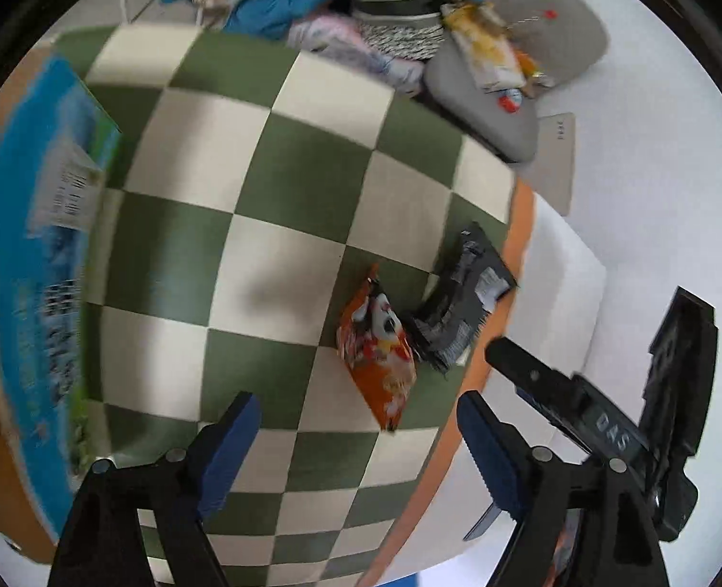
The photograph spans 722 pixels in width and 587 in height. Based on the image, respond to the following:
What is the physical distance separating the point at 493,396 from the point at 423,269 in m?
0.179

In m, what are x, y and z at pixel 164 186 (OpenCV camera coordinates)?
(-0.108, -0.062, 0.129)

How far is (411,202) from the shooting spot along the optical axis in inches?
7.83

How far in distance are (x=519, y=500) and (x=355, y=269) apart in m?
0.159

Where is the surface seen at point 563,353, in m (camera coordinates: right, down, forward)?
(0.306, 0.085, 0.361)

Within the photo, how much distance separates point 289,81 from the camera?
0.146 meters

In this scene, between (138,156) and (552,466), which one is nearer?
(552,466)

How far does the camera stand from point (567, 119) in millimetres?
574

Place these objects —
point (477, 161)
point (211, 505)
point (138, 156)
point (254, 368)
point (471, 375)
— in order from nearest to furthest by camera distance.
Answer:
point (211, 505) → point (138, 156) → point (254, 368) → point (477, 161) → point (471, 375)

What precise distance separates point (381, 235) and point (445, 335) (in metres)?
0.087

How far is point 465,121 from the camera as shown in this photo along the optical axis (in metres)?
0.584

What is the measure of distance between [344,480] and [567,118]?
97.1 cm

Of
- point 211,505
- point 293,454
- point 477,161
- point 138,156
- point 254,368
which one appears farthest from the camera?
point 477,161

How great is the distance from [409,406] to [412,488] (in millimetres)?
119

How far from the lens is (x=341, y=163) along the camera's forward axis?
17.3cm

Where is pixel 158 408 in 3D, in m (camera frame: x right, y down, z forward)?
(-0.130, 0.071, 0.145)

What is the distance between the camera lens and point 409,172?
0.194 metres

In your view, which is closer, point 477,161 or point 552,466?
point 552,466

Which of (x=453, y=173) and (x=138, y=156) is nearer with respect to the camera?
(x=138, y=156)

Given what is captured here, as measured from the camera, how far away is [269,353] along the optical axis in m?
0.174

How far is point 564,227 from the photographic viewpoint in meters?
0.303

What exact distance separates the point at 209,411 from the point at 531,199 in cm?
34.4

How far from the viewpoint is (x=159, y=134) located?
0.120m
